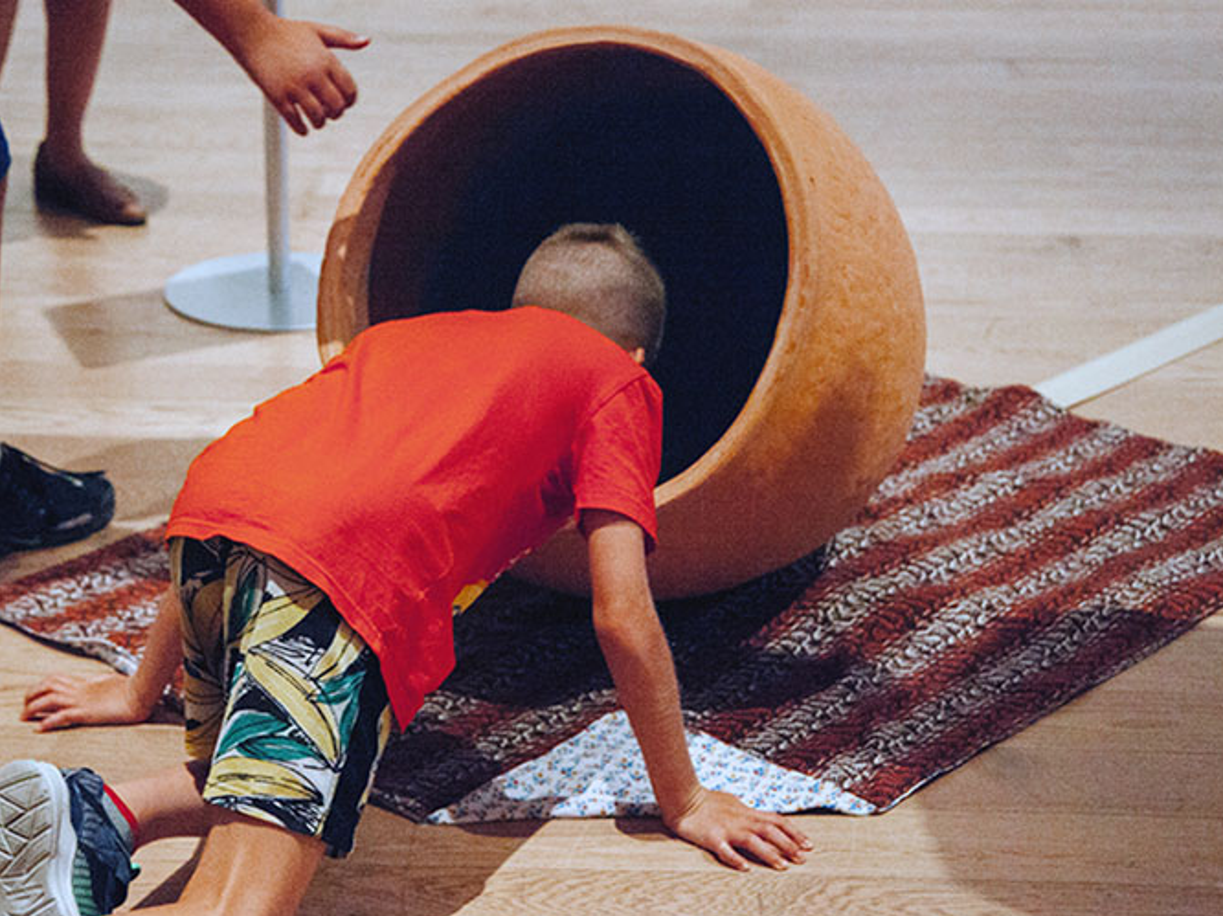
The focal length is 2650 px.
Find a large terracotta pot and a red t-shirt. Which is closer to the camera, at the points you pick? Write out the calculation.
Large terracotta pot: pixel (720, 248), depth ≈ 290.2 cm
Red t-shirt: pixel (432, 470), depth ≈ 213.9 cm
Compare the depths: 213.9 < 290.2
Closer to the camera: red t-shirt
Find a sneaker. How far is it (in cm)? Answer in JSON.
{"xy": [52, 861], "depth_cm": 210.5}
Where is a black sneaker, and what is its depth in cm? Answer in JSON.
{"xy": [4, 516], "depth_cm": 277.9}
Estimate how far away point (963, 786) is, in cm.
241.9
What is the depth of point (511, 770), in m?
2.432
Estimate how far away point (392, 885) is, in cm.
229.5
